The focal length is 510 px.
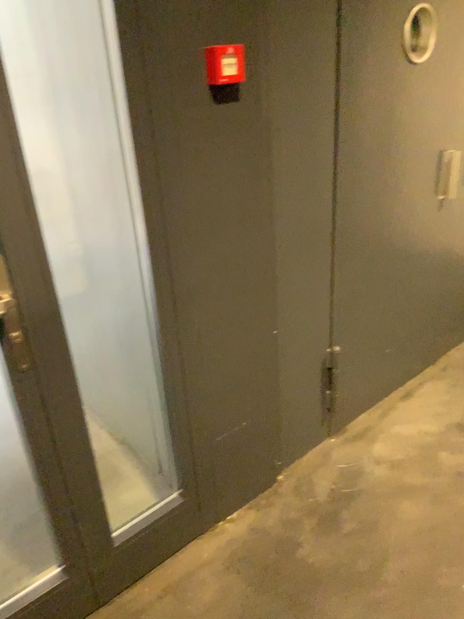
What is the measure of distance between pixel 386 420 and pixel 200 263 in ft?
4.39

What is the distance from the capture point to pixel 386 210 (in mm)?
2086

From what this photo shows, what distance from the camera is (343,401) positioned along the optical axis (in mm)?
2277

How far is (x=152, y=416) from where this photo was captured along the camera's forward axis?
6.01ft

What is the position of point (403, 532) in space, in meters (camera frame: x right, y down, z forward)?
(0.60, 0.79, 1.77)

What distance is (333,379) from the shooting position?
2.18 metres

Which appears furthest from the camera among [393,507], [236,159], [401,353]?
[401,353]

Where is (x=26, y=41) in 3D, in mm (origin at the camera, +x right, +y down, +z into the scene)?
(-685, -877, 1719)

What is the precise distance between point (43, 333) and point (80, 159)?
2.34ft

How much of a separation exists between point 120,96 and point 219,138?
31 centimetres

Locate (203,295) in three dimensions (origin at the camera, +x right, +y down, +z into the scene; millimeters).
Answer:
(-82, -23, 1512)

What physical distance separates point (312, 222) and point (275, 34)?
2.02 ft

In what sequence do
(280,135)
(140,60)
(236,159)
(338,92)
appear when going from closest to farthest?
1. (140,60)
2. (236,159)
3. (280,135)
4. (338,92)

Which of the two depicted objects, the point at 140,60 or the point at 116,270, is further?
the point at 116,270

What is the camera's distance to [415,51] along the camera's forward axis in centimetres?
192

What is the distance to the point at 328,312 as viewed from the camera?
2014 millimetres

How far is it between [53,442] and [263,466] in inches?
36.4

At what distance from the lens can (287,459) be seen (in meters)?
2.08

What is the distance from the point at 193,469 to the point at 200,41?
1.28m

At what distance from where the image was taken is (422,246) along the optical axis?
2379mm

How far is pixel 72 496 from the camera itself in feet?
4.59

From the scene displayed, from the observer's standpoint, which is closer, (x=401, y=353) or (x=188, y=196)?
(x=188, y=196)

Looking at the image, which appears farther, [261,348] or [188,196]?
[261,348]
